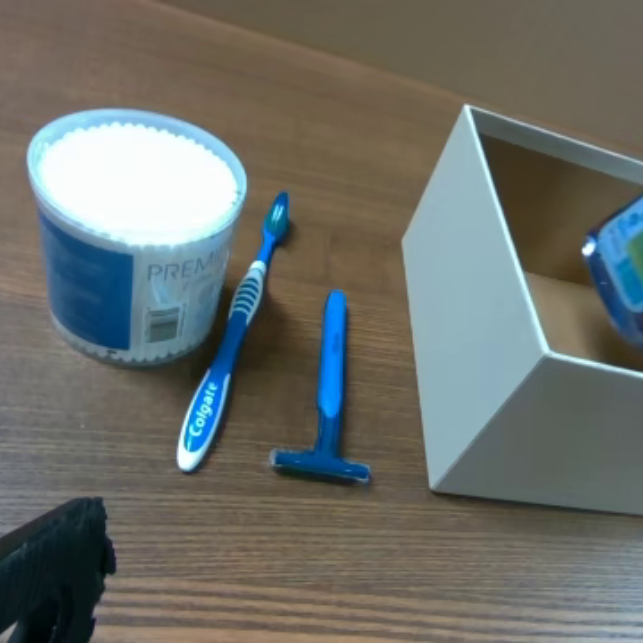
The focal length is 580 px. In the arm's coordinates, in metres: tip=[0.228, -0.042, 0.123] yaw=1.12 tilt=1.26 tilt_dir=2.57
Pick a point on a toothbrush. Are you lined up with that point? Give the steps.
Toothbrush: at (208, 402)
Spot straight below the gripper: below the image
Offset right in the image: about -0.036 m
Offset up in the image: about 0.107 m
Image right, in the arm's axes = (cos(yaw), sin(yaw)) = (cos(1.12), sin(1.12)) = (0.436, 0.900)
Image up, in the arm's axes = (-sin(yaw), cos(yaw)) = (-0.900, 0.436)
Move = offset right * image right + offset up * image up = -0.036 * (0.436, 0.900) + 0.107 * (-0.900, 0.436) = (-0.112, 0.014) m
Target = tip + move = (0.228, -0.042) + (-0.112, 0.014) = (0.116, -0.028) m
Length of the move = sqrt((-0.112)^2 + 0.014^2) = 0.113 m
Lined up (within 0.02 m)? 0.113 >= 0.02, so no
